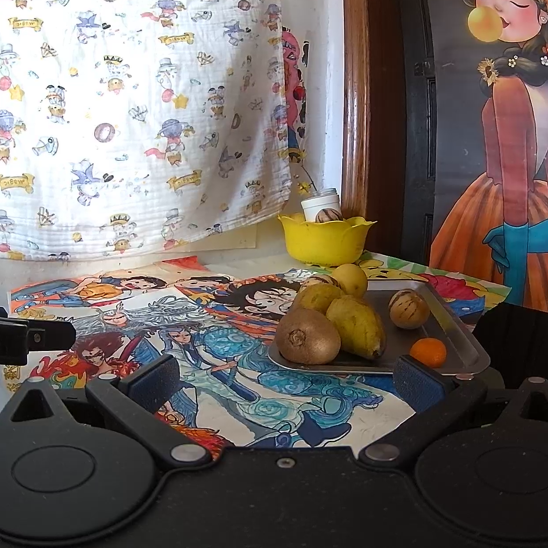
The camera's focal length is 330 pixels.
Carrying the tray near (468, 356) to the brown kiwi near (305, 339) means a horizontal move to the left in the frame.
Left/right direction to push the small round fruit near (428, 351) to the brown kiwi near (305, 339): left.
In this picture, the brown kiwi near (305, 339) is positioned, with respect to the brown striped fruit near (409, 309), to the left.
